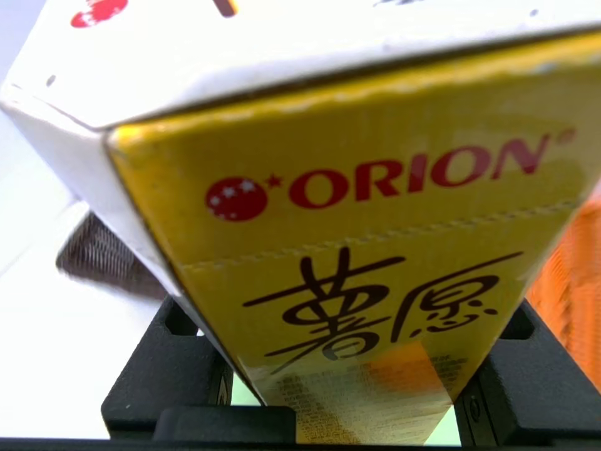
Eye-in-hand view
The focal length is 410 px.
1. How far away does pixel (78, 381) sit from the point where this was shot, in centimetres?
Approx. 46.8 centimetres.
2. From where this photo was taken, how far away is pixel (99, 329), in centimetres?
Approx. 51.6 centimetres.
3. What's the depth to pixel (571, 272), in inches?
Approx. 15.6 inches.
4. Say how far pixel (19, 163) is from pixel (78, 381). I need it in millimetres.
Approx. 394 millimetres.
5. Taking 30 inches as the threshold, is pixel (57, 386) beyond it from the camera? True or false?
False.
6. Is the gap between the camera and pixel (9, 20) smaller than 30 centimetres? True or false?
False.
